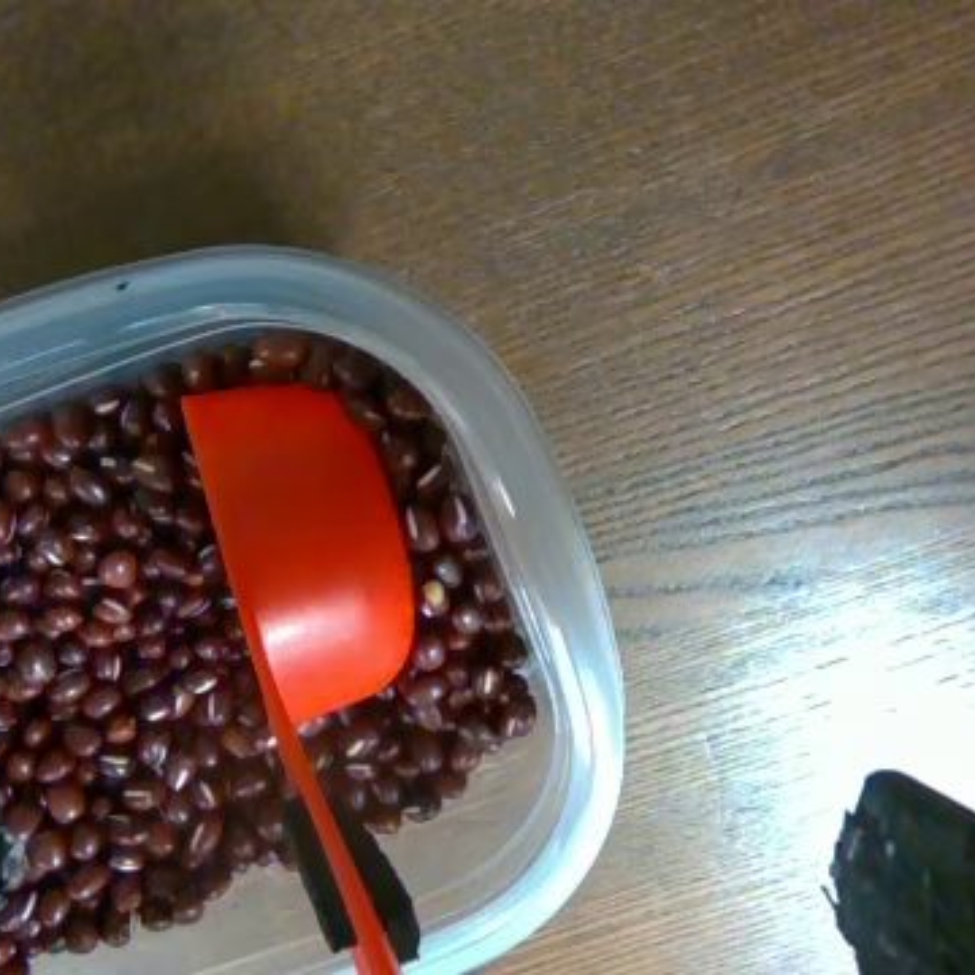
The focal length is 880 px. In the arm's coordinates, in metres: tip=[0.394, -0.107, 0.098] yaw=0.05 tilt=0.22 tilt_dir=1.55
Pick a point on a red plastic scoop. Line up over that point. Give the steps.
Red plastic scoop: at (307, 524)
Going straight down, the gripper lands at: (429, 621)
Offset right in the image ≈ -0.020 m
Offset up in the image ≈ 0.018 m
Image right, in the arm's axes = (cos(yaw), sin(yaw)) = (cos(0.05), sin(0.05)) = (0.999, 0.050)
Image up, in the arm's axes = (-sin(yaw), cos(yaw)) = (-0.050, 0.999)
Move = offset right × image right + offset up × image up = -0.020 × (0.999, 0.050) + 0.018 × (-0.050, 0.999) = (-0.021, 0.017) m
Target = tip + move = (0.394, -0.107) + (-0.021, 0.017) = (0.373, -0.090) m
Distance to move = √((-0.021)² + 0.017²) = 0.027 m
Already lined up (within 0.02 m)? 0.027 ≥ 0.02, so no
